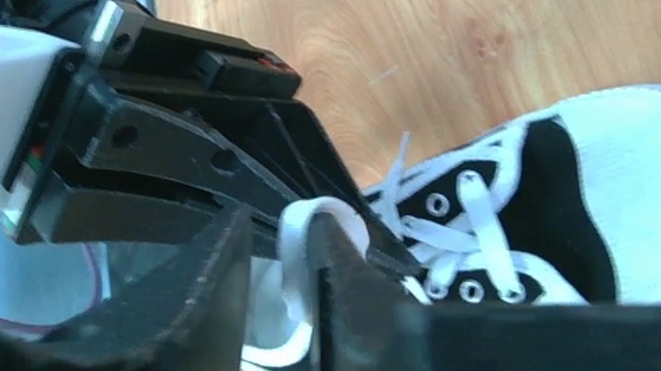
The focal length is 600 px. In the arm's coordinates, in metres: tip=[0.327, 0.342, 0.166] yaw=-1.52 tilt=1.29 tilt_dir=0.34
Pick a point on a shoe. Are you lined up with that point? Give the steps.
Shoe: pixel (608, 202)
Spot straight below the gripper: (487, 251)
Gap right in the picture ≈ 0.042 m
Gap up in the picture ≈ 0.013 m
Picture right, in the arm's axes = (cos(yaw), sin(yaw)) = (cos(-1.52), sin(-1.52)) = (0.051, -0.999)
Picture up, in the arm's axes = (-sin(yaw), cos(yaw)) = (0.999, 0.051)
Move = gap right · picture right + gap up · picture up = 0.042 · (0.051, -0.999) + 0.013 · (0.999, 0.051) = (0.015, -0.041) m
New position = tip + move = (0.327, 0.342) + (0.015, -0.041) = (0.342, 0.301) m
Length of the move = √(0.015² + (-0.041)²) = 0.044 m
Lined up (within 0.02 m)? 0.044 ≥ 0.02, so no
